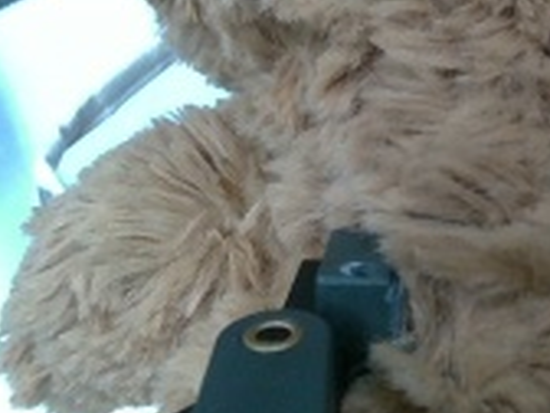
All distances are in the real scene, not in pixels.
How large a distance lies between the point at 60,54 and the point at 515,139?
1.602 ft

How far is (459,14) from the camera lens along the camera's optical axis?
86 millimetres

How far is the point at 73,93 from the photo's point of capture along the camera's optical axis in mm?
511

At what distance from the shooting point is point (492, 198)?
0.257ft

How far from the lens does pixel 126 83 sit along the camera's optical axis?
1.654ft

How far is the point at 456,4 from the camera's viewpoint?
86 mm

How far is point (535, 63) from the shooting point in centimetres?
8.2

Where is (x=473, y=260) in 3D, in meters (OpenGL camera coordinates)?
(0.022, -0.006, -0.076)

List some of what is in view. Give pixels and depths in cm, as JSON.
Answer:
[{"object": "teddy bear", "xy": [486, 70], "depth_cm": 8.4}]

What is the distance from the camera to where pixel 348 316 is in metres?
0.079

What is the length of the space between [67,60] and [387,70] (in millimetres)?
467

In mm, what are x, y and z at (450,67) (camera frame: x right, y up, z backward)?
(21, 17, -85)

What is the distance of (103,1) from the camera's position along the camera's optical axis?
53.7cm
